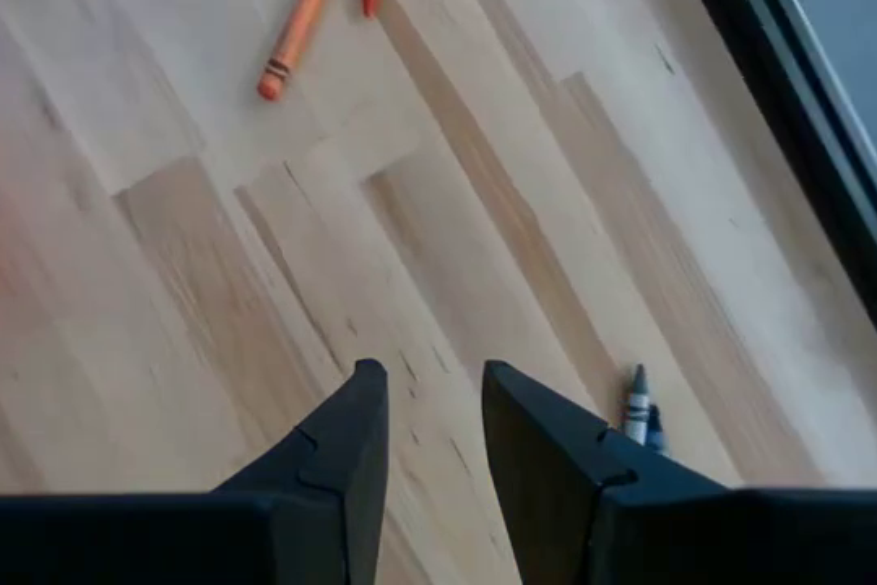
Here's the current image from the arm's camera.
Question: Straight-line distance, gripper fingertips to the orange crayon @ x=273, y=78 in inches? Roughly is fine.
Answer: 6 inches

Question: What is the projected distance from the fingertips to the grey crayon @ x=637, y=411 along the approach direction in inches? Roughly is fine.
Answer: 4 inches

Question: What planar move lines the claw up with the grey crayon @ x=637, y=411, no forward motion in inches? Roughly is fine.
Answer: 4 inches right, 3 inches down

